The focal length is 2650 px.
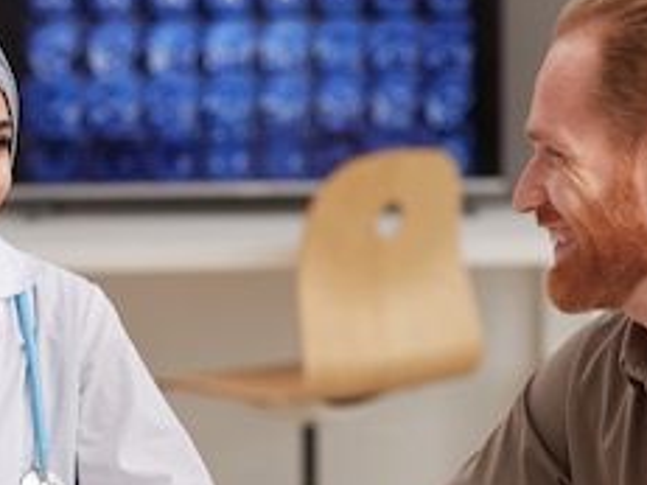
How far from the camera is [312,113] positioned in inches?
219

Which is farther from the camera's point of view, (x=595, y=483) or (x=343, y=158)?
(x=343, y=158)

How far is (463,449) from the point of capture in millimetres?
5742

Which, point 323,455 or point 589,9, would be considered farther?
point 323,455

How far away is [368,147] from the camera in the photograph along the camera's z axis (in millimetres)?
5579

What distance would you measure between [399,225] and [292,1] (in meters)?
0.79

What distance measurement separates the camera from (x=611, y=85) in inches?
84.6

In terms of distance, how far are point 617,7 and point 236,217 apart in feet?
11.5

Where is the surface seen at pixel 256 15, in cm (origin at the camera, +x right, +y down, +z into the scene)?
(-14, -47, 553)

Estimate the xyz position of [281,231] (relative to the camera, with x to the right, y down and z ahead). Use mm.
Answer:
(-85, -23, 5340)

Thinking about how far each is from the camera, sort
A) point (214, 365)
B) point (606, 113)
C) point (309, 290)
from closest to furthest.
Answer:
point (606, 113), point (309, 290), point (214, 365)

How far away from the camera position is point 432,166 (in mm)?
4919

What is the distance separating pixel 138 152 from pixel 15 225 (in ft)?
1.00

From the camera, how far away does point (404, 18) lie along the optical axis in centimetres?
555

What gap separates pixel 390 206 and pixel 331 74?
65 cm

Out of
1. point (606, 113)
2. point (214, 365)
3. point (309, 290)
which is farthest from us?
point (214, 365)

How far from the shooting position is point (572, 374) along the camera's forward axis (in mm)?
2327

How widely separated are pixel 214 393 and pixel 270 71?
86 centimetres

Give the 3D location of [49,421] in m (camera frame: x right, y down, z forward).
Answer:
(-0.27, 0.17, 2.56)

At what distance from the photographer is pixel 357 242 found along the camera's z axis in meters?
4.90

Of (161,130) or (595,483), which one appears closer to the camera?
(595,483)

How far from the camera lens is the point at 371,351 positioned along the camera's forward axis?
492cm

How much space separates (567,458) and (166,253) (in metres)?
2.76
